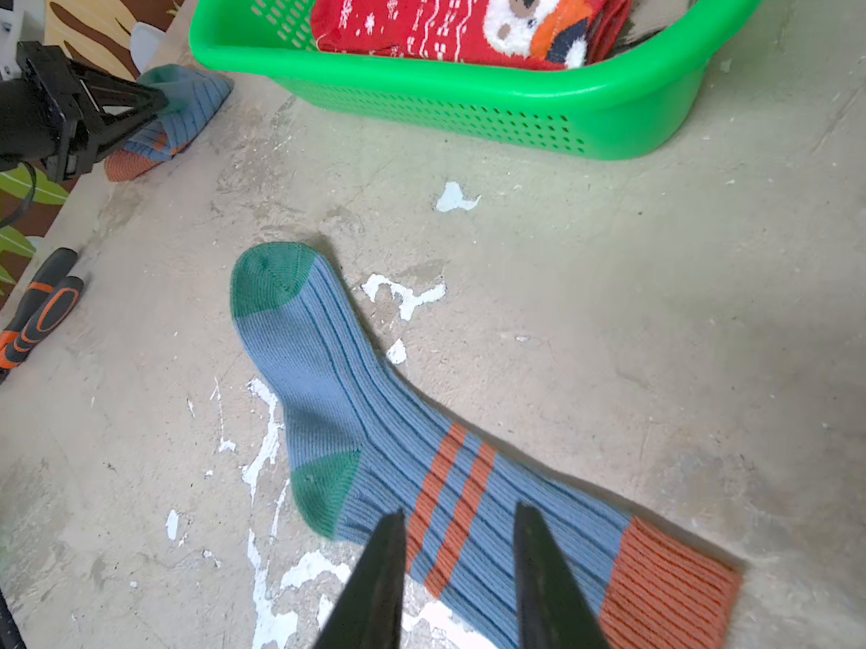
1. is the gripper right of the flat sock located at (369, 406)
Yes
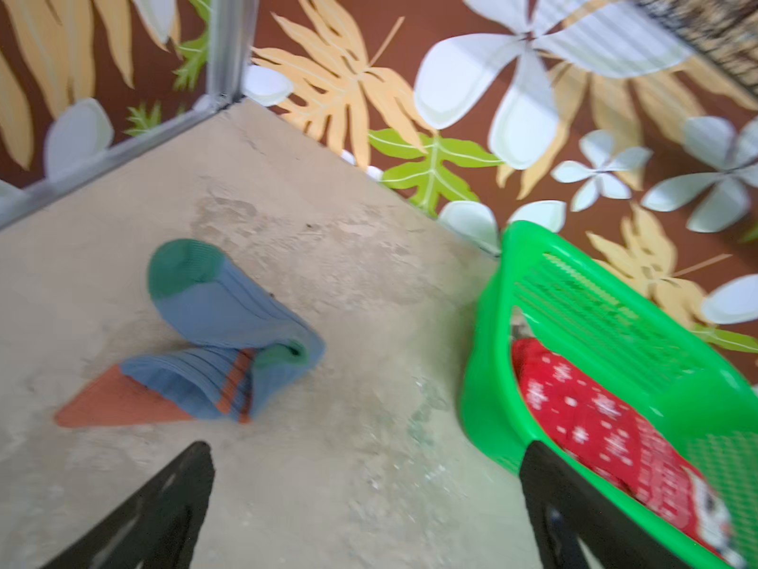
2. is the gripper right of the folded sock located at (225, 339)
Yes
